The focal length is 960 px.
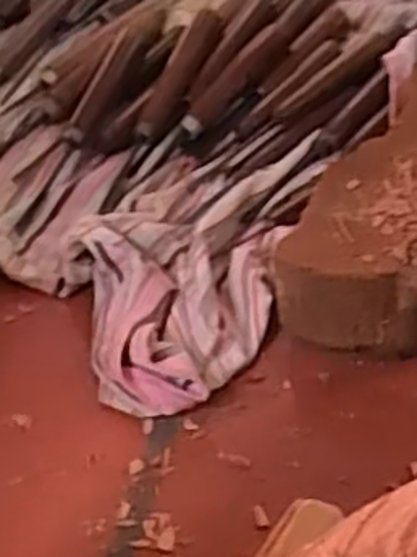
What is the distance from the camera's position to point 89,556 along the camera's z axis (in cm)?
52.0

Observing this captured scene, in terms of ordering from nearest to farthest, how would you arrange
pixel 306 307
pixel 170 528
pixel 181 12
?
pixel 170 528 → pixel 306 307 → pixel 181 12

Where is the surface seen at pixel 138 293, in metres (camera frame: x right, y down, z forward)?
(-0.043, 0.010, 0.608)

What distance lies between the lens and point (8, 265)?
2.163 ft

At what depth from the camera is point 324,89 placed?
0.750 metres

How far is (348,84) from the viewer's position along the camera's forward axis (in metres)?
0.747

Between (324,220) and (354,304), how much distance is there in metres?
0.054

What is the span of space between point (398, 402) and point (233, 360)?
0.344 ft

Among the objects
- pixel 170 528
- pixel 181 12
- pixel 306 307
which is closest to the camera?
pixel 170 528

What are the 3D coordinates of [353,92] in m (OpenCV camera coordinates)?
(0.110, -0.139, 0.739)

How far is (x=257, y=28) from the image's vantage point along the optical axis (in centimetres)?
79.0

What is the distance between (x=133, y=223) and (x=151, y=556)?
23.8 centimetres

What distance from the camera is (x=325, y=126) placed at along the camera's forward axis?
0.726 meters

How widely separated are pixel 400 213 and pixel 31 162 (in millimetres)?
287

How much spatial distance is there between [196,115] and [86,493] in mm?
320

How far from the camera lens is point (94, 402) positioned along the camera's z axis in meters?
0.588

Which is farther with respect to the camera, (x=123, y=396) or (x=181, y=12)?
(x=181, y=12)

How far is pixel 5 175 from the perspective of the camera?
726mm

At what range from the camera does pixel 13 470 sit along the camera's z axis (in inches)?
21.95

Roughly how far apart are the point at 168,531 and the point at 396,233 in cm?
22.1

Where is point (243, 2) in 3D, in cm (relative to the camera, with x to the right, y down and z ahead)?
(3.0, -22.3, 82.0)

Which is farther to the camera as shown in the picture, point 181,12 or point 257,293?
point 181,12

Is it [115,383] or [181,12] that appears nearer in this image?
[115,383]
